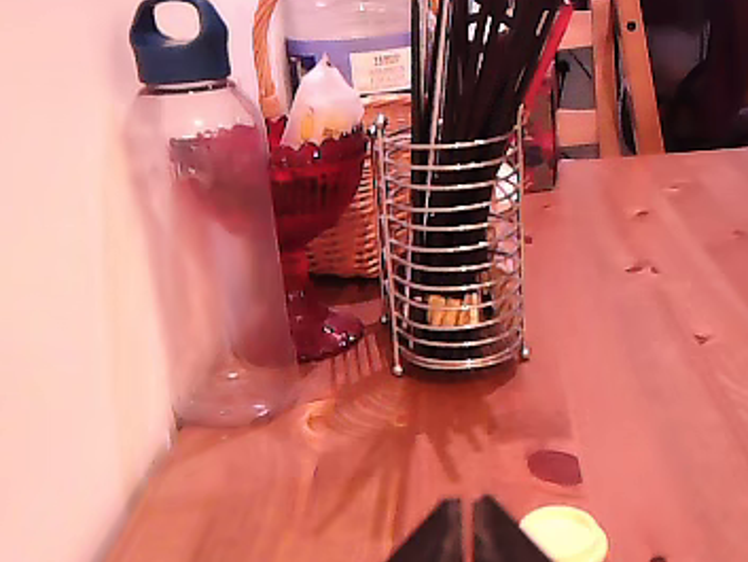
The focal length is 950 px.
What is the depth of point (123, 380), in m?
0.510
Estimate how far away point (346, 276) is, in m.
0.794
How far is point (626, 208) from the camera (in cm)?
96.9
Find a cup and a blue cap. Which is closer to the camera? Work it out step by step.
Cup: at (568, 535), depth: about 37.5 cm
Blue cap: at (168, 62), depth: about 49.5 cm
Depths: 37.5 < 49.5
Answer: cup
